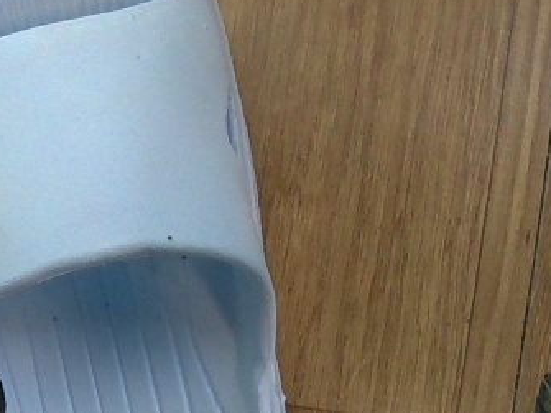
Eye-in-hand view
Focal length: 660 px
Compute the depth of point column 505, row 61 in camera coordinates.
Approximately 8.9 inches.
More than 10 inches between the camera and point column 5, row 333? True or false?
false
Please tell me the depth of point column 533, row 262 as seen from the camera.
Approximately 8.6 inches.
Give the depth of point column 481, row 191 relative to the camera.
It's roughly 8.7 inches from the lens.
